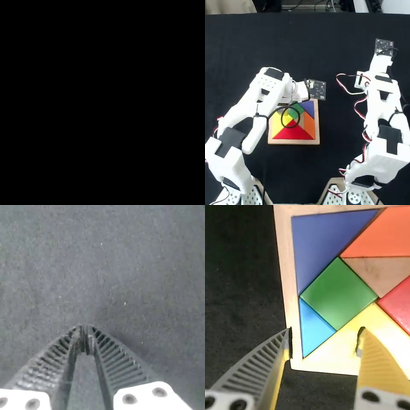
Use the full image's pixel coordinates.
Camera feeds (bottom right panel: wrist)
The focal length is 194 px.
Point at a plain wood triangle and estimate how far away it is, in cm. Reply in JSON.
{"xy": [385, 270], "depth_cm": 11.6}
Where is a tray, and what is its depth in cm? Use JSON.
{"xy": [282, 268], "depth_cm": 12.9}
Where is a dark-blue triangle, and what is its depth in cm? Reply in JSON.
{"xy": [319, 243], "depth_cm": 11.8}
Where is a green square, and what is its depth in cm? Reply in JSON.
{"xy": [338, 293], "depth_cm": 12.5}
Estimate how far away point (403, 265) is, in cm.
11.3
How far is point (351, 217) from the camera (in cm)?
10.9
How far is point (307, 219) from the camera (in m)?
0.114
